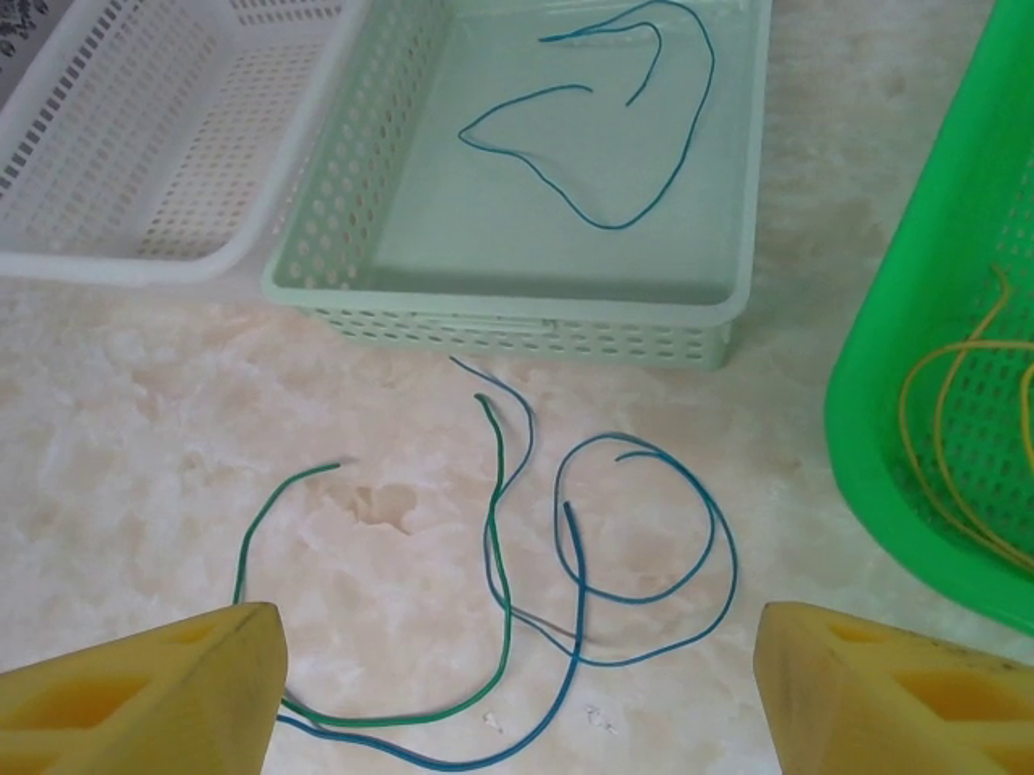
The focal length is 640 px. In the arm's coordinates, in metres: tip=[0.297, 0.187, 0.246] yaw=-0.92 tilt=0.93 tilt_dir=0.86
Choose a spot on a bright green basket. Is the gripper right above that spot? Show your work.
Bright green basket: at (905, 323)
Where the gripper would land: (652, 679)
Offset right in the image ≈ 0.115 m
Offset up in the image ≈ 0.121 m
Image right, in the arm's axes = (cos(yaw), sin(yaw)) = (cos(-0.92), sin(-0.92)) = (0.606, -0.796)
Image up, in the arm's axes = (-sin(yaw), cos(yaw)) = (0.796, 0.606)
Move = offset right · image right + offset up · image up = 0.115 · (0.606, -0.796) + 0.121 · (0.796, 0.606) = (0.166, -0.018) m
Target = tip + move = (0.297, 0.187) + (0.166, -0.018) = (0.463, 0.169) m
Distance to move = √(0.166² + (-0.018)²) = 0.167 m
Lined up (within 0.02 m)? 0.167 ≥ 0.02, so no
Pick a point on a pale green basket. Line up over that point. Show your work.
Pale green basket: at (517, 331)
Where the gripper would land: (652, 679)
Offset right in the image ≈ -0.049 m
Offset up in the image ≈ 0.165 m
Image right, in the arm's axes = (cos(yaw), sin(yaw)) = (cos(-0.92), sin(-0.92)) = (0.606, -0.796)
Image up, in the arm's axes = (-sin(yaw), cos(yaw)) = (0.796, 0.606)
Move = offset right · image right + offset up · image up = -0.049 · (0.606, -0.796) + 0.165 · (0.796, 0.606) = (0.102, 0.139) m
Target = tip + move = (0.297, 0.187) + (0.102, 0.139) = (0.399, 0.326) m
Distance to move = √(0.102² + 0.139²) = 0.172 m
Lined up before moving (within 0.02 m)? 0.172 ≥ 0.02, so no
